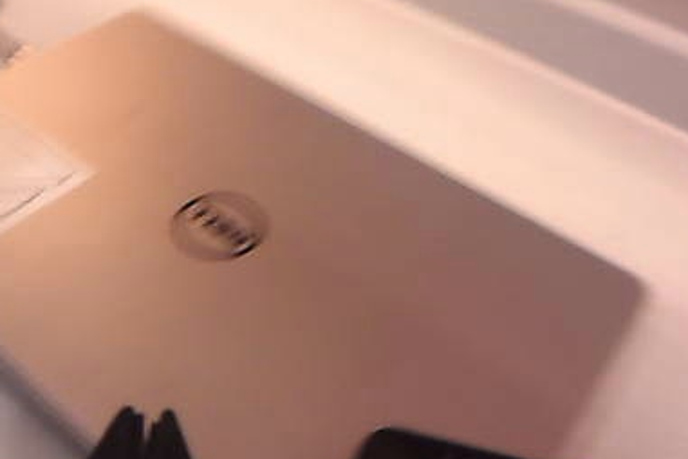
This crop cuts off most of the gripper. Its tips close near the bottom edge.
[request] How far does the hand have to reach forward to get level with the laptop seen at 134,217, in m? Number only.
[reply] 0.232
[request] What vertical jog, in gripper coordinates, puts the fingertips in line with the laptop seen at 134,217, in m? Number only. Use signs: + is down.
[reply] 0.148
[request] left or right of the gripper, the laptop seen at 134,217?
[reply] left
